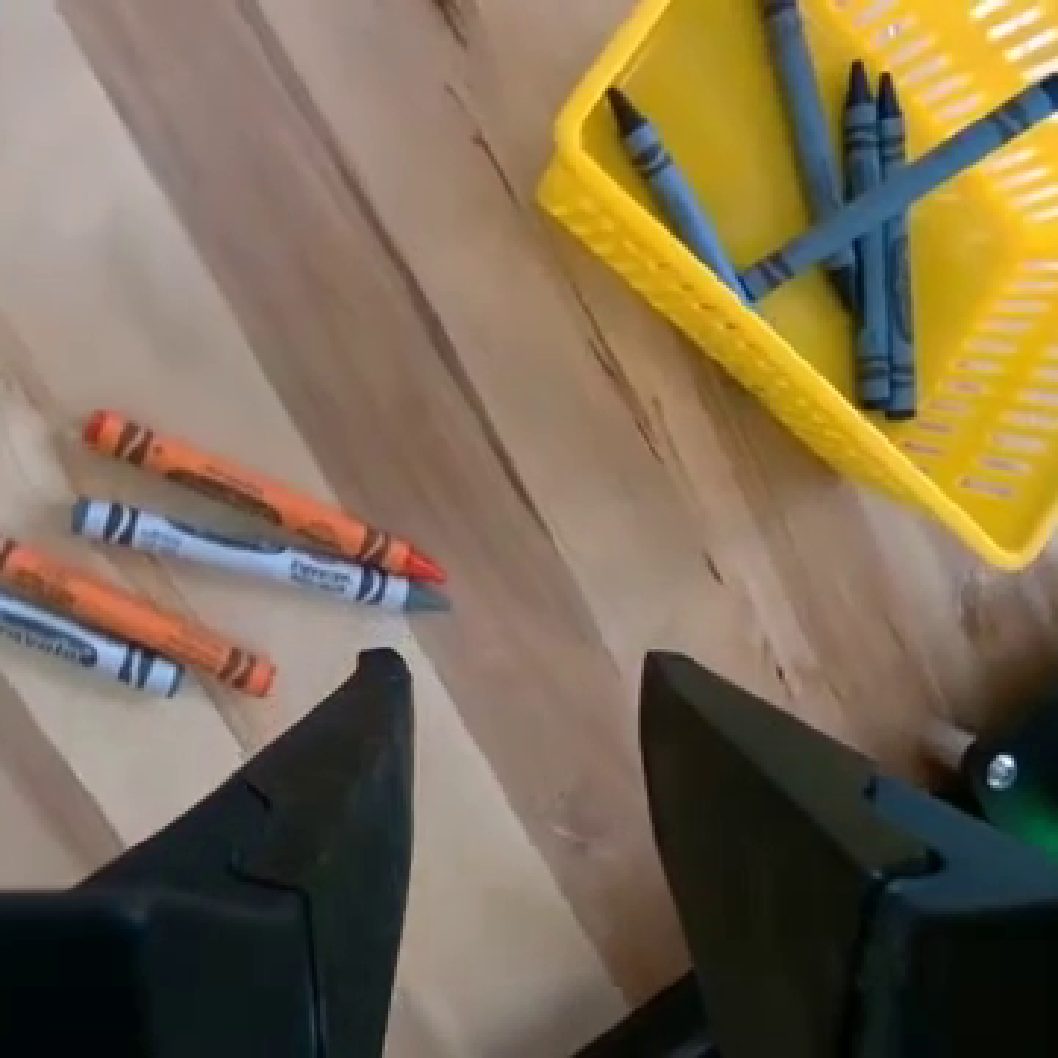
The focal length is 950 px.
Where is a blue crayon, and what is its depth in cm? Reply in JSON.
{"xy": [862, 116], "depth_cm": 24.9}
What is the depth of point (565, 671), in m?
0.260
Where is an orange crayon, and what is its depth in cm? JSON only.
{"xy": [119, 436], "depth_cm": 21.4}
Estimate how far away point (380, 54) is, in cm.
22.4
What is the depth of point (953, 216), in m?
0.270
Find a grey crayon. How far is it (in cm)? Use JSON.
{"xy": [1044, 98], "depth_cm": 22.0}
